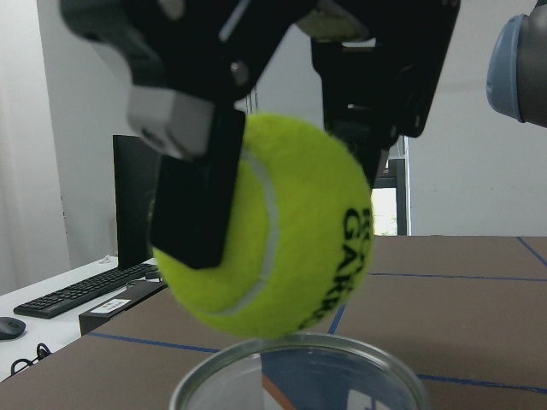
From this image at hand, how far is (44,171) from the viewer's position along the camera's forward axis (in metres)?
2.051

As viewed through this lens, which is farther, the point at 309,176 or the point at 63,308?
the point at 63,308

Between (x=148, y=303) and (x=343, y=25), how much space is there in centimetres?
75.9

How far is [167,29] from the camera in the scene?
0.078 m

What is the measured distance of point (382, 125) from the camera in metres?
0.163

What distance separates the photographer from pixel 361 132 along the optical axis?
165mm

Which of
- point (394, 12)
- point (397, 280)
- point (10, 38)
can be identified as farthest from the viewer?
point (10, 38)

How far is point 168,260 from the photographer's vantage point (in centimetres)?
10.6

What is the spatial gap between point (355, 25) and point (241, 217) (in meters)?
0.077

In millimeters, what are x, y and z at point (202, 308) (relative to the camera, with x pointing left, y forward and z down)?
(19, 108, 28)

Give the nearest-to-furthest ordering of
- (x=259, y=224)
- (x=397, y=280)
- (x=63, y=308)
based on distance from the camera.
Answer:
(x=259, y=224) < (x=397, y=280) < (x=63, y=308)

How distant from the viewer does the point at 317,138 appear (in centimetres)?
10.6

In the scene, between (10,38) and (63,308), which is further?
(10,38)

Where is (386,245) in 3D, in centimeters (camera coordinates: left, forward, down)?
(-32.2, 112.8, 11.1)

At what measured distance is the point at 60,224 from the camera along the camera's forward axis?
2.069 meters

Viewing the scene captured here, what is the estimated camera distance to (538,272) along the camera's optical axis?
0.830 metres

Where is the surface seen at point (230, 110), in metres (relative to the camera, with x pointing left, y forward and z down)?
(0.010, 0.092, -0.022)

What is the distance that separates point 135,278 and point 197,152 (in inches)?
50.93

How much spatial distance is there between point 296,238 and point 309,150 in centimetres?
2.3

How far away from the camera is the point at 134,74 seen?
86 mm

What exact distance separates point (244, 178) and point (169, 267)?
0.033 m

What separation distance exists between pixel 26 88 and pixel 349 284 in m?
2.388

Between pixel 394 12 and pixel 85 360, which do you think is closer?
pixel 394 12
